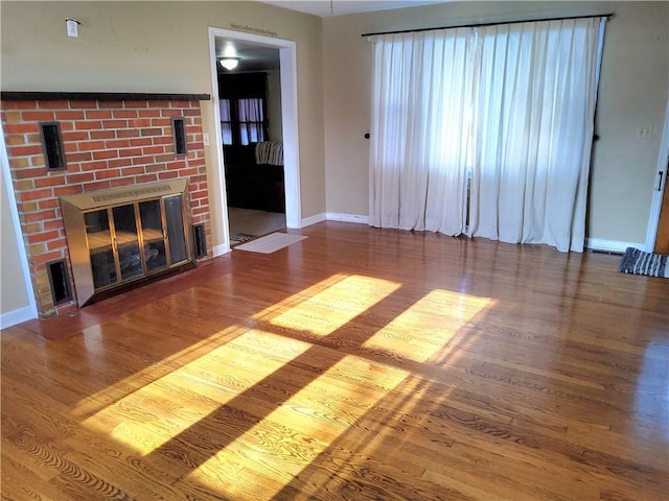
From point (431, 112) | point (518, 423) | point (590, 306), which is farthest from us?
point (431, 112)

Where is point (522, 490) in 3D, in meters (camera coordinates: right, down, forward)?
(0.70, 0.89, 1.78)

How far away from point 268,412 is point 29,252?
2082mm

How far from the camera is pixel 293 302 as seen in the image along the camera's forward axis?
3580 millimetres

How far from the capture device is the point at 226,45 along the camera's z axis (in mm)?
5652

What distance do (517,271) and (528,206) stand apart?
41.2 inches

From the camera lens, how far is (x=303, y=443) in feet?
6.76

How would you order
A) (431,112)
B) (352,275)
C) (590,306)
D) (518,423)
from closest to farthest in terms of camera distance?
(518,423)
(590,306)
(352,275)
(431,112)

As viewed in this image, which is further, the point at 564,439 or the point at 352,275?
the point at 352,275

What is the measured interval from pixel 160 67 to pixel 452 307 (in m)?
3.02

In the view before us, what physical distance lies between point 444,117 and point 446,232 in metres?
1.26

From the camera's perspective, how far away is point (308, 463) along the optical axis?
6.36 feet

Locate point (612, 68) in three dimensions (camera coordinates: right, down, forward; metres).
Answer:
(2.54, -1.67, 4.39)

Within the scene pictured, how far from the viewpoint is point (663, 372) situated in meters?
2.57

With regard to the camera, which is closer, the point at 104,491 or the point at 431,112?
the point at 104,491

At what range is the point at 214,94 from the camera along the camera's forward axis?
178 inches

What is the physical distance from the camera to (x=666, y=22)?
13.6 feet

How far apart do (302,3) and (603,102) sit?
10.2 ft

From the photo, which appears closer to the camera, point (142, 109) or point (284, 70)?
point (142, 109)

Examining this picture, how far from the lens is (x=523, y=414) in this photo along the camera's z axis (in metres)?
2.22

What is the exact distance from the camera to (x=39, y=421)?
87.6 inches

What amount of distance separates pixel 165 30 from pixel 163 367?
2.80 metres

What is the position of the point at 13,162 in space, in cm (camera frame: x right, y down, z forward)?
(-202, -56, 303)
